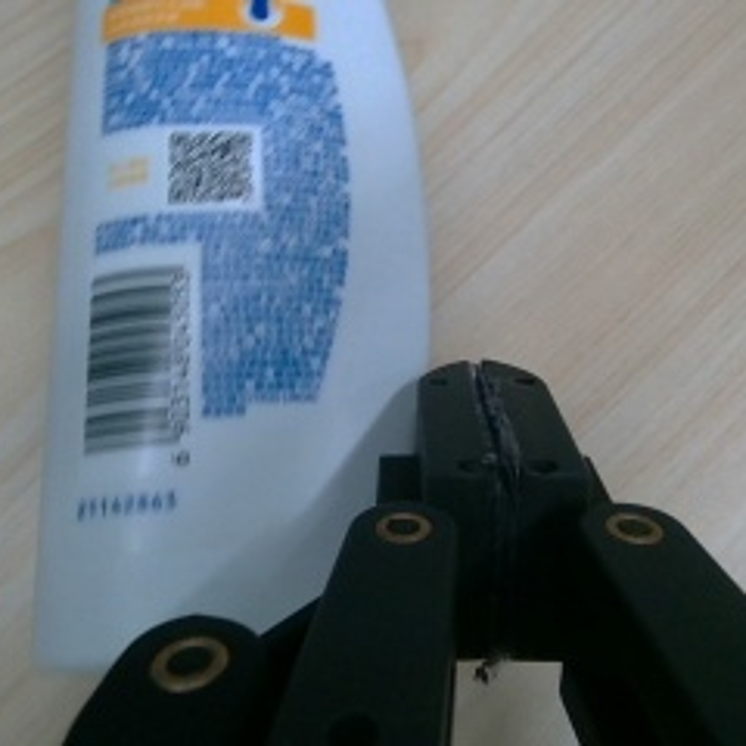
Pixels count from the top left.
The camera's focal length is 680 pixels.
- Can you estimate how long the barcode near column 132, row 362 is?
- 1 inch
